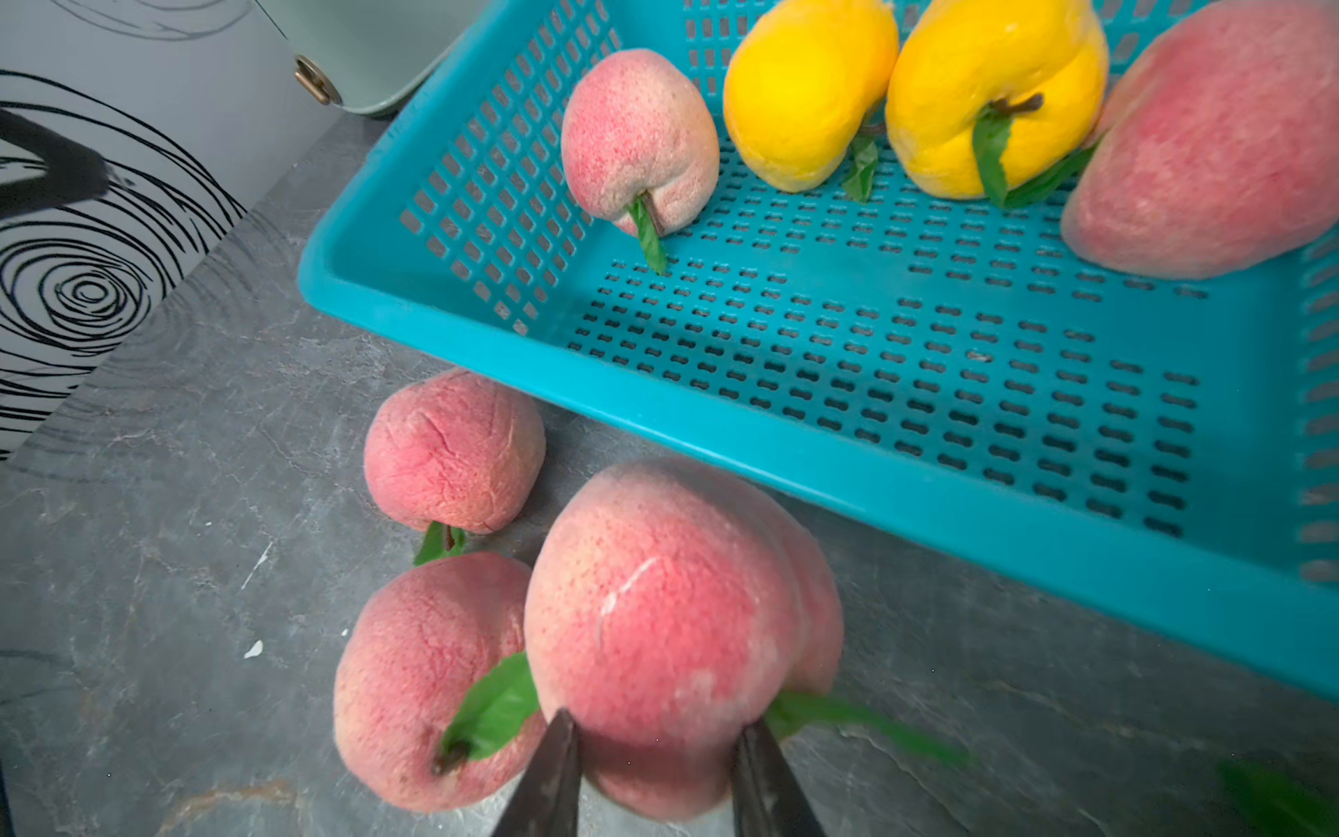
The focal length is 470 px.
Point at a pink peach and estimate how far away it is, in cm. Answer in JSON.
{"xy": [673, 637], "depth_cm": 8.4}
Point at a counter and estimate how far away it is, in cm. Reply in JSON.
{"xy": [181, 506], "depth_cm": 30.1}
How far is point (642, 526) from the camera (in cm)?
9.6
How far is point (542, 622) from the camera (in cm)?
9.7
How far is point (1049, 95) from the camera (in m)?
0.17
